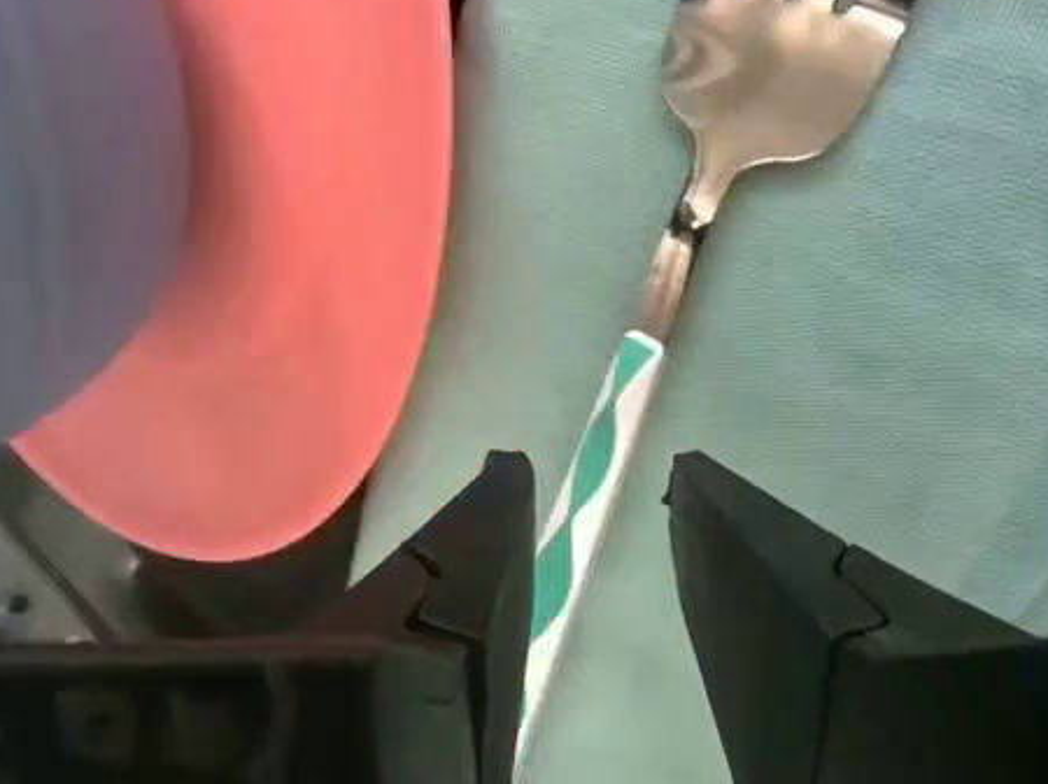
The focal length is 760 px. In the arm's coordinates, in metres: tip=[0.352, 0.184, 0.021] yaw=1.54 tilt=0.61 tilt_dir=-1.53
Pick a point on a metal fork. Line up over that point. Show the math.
Metal fork: at (765, 73)
Spot straight below the gripper: (657, 457)
Offset right in the image ≈ 0.009 m
Offset up in the image ≈ 0.055 m
Image right, in the arm's axes = (cos(yaw), sin(yaw)) = (cos(1.54), sin(1.54)) = (0.031, 1.000)
Image up, in the arm's axes = (-sin(yaw), cos(yaw)) = (-1.000, 0.031)
Move = offset right × image right + offset up × image up = 0.009 × (0.031, 1.000) + 0.055 × (-1.000, 0.031) = (-0.055, 0.011) m
Goal = tip + move = (0.352, 0.184) + (-0.055, 0.011) = (0.297, 0.195) m
Distance to move = √((-0.055)² + 0.011²) = 0.056 m
Lined up before the move (within 0.02 m)? 0.056 ≥ 0.02, so no
